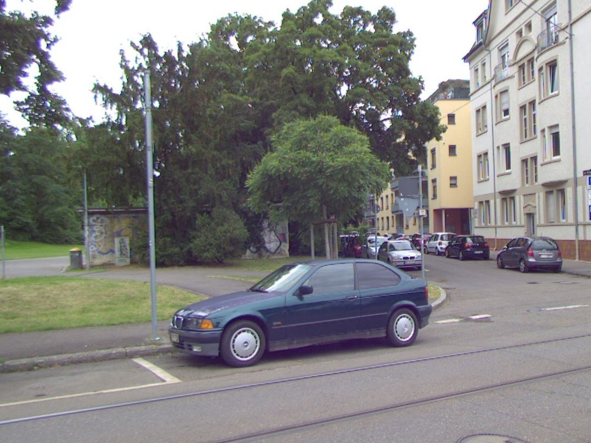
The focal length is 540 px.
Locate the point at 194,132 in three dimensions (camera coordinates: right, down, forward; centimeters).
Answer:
(-413, -351, 2293)

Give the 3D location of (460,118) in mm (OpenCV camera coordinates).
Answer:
(15255, -9125, 48994)

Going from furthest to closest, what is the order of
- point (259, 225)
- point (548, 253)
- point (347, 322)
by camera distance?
point (259, 225) → point (548, 253) → point (347, 322)

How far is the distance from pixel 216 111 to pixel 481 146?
69.2 feet

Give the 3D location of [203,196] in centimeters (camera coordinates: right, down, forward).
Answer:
(-402, -104, 2445)

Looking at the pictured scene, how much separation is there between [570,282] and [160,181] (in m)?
16.4

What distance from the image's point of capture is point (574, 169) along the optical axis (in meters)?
26.1

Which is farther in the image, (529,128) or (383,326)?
(529,128)

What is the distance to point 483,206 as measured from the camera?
126 feet

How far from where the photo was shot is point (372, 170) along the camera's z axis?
16.1m

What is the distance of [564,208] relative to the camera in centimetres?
2706

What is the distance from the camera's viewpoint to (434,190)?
49.7 meters

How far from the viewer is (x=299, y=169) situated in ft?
47.9

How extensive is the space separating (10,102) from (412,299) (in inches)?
376

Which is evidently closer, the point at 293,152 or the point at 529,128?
the point at 293,152

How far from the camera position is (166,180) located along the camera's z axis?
23.0m

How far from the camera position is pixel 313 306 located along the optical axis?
7.68 metres

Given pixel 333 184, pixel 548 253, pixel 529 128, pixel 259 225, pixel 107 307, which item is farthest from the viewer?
pixel 529 128

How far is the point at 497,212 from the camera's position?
35.6 metres

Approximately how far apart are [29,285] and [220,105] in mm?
15127

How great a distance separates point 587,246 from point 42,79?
23.9 meters

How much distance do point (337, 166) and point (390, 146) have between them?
11349mm

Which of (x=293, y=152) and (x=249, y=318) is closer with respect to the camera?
(x=249, y=318)
